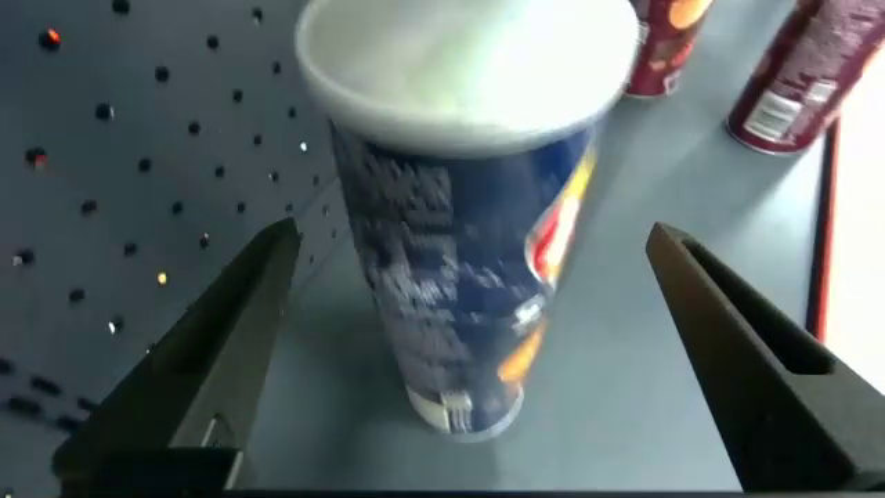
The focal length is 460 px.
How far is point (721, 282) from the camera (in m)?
0.10
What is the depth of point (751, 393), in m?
0.09
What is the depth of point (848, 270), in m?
0.29
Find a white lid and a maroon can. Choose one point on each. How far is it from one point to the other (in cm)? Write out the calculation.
White lid: pixel (450, 76), depth ~ 8.8 cm
Maroon can: pixel (827, 40), depth ~ 29.8 cm
Offset across the image ~ 27.4 cm
Depth offset = 29.8 - 8.8 = 21.0 cm
Total distance = sqrt(offset across the image**2 + depth offset**2) = sqrt(27.4**2 + 21.0**2) = 34.5 cm
